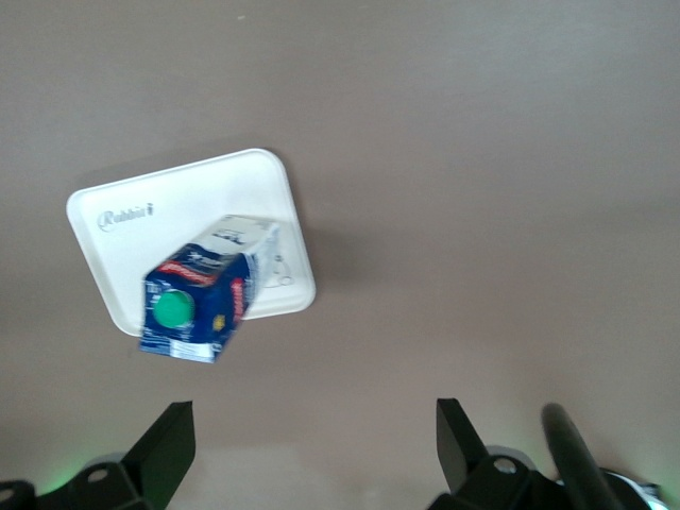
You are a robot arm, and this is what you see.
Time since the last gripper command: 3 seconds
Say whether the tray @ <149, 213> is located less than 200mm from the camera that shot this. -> No
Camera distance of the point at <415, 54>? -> Somewhere near 450mm.
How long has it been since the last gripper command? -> It has been 3 seconds since the last gripper command.
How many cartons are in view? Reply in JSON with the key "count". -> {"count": 1}
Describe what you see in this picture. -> A blue and white carton with a green cap sits on a white tray on a plain greyish surface, with black gripper fingers at the bottom edge.
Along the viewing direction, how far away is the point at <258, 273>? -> 456mm, roughly.
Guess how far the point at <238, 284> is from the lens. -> 402mm.
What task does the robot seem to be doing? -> It seems to be picking up a carton from a tray or placing it there.
